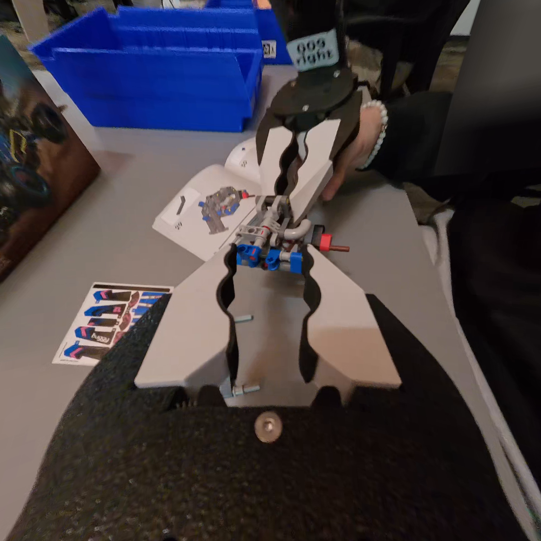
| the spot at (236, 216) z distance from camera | 10.6 in |
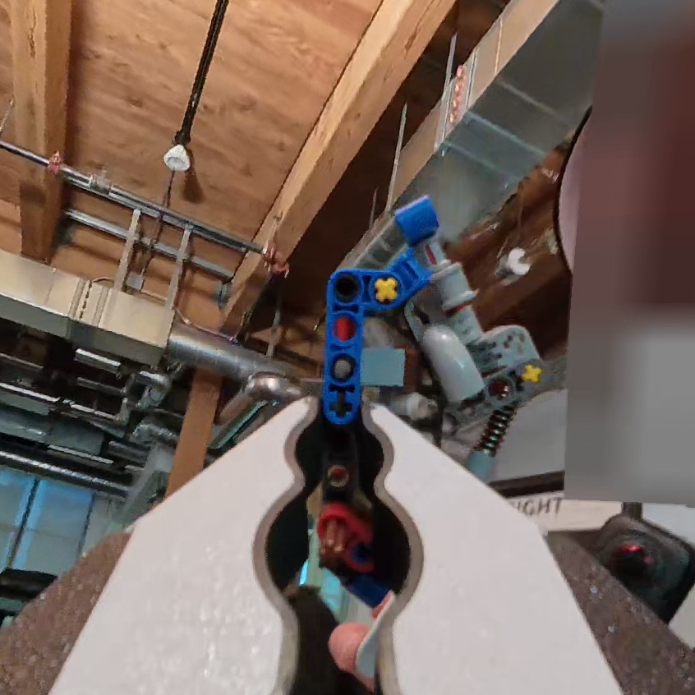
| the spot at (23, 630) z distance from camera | 3.0 in |
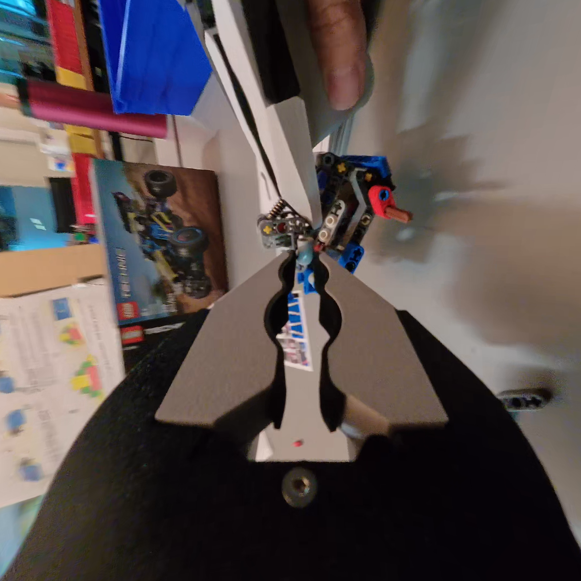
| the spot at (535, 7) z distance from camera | 4.5 in |
